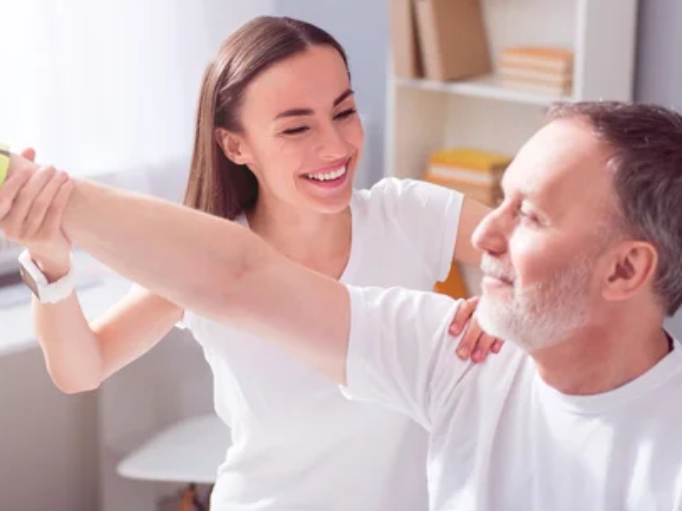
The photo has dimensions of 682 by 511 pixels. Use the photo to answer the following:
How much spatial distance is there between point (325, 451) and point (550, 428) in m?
0.48

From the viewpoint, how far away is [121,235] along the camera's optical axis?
152 cm

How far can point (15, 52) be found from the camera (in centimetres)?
395

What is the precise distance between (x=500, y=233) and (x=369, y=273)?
529 mm

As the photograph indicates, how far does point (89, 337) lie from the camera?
1.98 m

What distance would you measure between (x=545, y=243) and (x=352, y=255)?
0.58m

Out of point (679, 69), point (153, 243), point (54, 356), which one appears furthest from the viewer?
point (679, 69)

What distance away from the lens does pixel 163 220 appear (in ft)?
5.03

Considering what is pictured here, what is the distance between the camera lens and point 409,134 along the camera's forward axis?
14.2ft

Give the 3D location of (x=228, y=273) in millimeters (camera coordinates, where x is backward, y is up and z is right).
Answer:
(-1574, -19, -113)

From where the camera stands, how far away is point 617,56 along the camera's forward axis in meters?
3.92

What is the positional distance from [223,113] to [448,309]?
559 mm

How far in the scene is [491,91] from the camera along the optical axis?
4.04 metres

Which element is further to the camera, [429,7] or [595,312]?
[429,7]

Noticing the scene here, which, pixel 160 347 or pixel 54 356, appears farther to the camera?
pixel 160 347

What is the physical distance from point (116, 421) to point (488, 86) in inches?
50.8

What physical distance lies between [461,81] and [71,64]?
1.03 metres

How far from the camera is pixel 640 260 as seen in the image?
155 centimetres

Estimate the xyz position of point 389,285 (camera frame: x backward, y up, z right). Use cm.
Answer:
(-209, -4, 6)

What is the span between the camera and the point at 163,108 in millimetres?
4350

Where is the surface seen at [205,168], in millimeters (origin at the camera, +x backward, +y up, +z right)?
(-2152, 120, -187)

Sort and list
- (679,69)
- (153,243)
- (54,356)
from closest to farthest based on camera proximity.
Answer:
(153,243) → (54,356) → (679,69)
